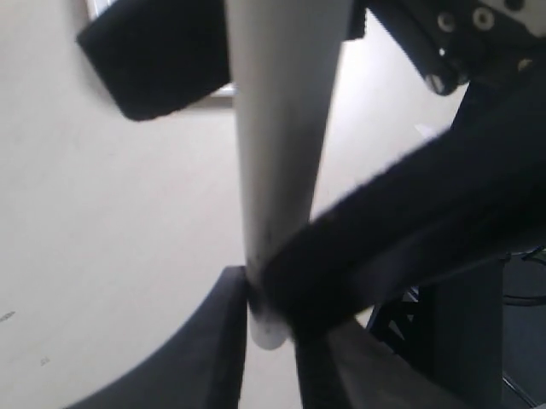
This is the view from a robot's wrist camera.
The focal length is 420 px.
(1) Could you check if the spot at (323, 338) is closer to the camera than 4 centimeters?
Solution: No.
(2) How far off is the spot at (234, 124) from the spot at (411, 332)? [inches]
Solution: Approx. 11.8 inches.
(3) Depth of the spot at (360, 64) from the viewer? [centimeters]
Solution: Approx. 44.9 centimeters.
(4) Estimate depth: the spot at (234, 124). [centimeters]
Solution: Approx. 34.5 centimeters.
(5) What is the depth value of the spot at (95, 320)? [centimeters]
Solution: Approx. 25.3 centimeters.
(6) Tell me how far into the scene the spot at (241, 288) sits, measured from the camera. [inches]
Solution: Approx. 4.0 inches.
